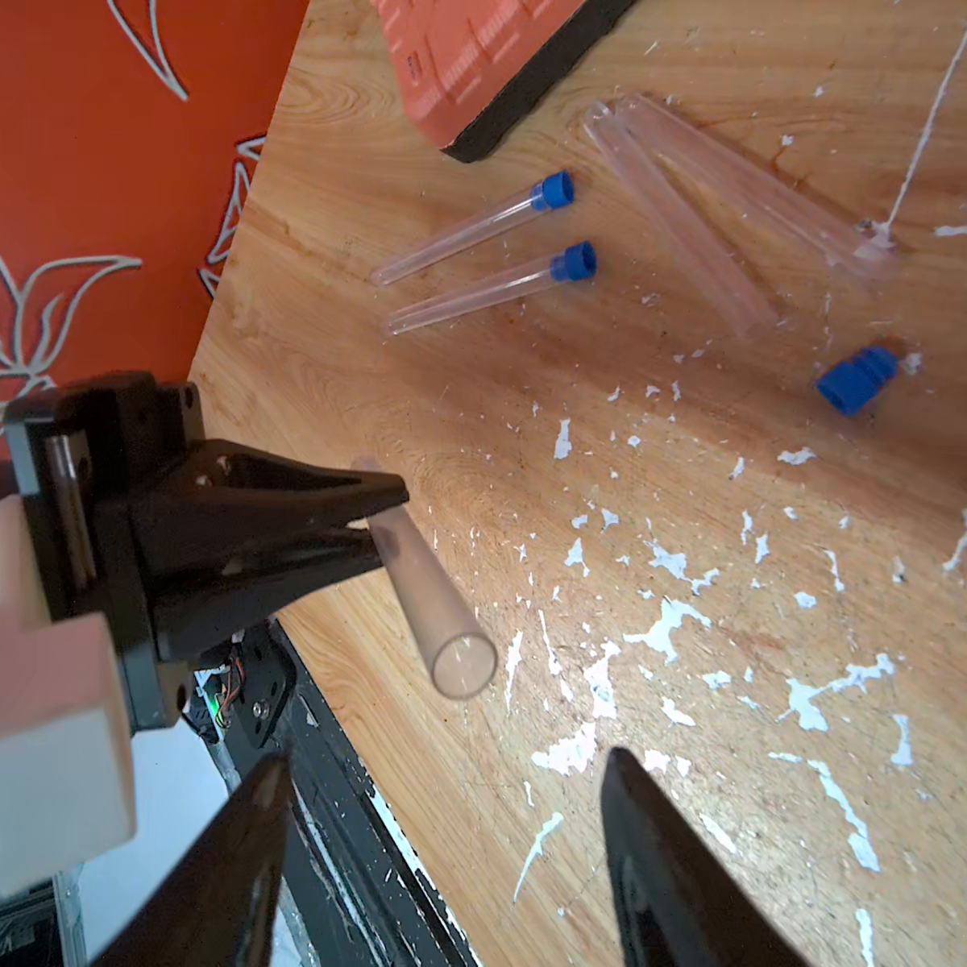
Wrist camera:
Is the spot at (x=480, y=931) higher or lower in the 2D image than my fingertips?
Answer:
lower
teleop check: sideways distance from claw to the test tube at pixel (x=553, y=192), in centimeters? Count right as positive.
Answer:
+5.3
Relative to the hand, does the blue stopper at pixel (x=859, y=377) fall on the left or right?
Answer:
right
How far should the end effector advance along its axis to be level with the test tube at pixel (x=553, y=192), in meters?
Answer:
0.256
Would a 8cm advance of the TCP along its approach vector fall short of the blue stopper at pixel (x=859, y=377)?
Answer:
yes
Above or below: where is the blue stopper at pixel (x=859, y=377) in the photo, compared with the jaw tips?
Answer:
above
